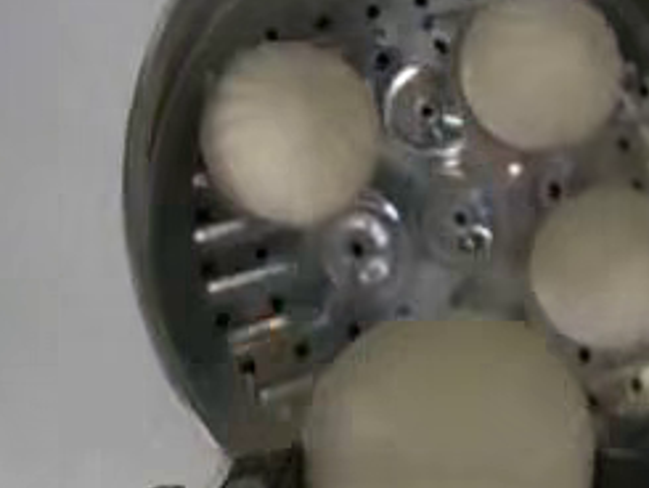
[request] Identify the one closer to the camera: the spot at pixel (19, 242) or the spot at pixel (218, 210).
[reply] the spot at pixel (218, 210)
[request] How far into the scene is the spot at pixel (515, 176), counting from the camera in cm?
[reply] 40.5 cm
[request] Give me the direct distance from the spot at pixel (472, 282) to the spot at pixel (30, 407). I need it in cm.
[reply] 26.4 cm
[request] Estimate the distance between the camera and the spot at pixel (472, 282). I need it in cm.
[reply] 40.3 cm
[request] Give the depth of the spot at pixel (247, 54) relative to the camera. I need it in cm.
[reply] 37.3 cm
